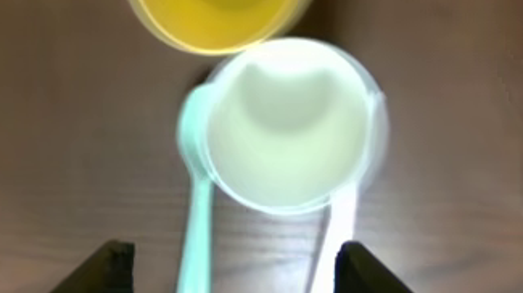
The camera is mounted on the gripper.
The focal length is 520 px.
tool-frame move to the spoon at 193,276 ... 0.7in to the left, then 6.8in down, then 6.5in forward
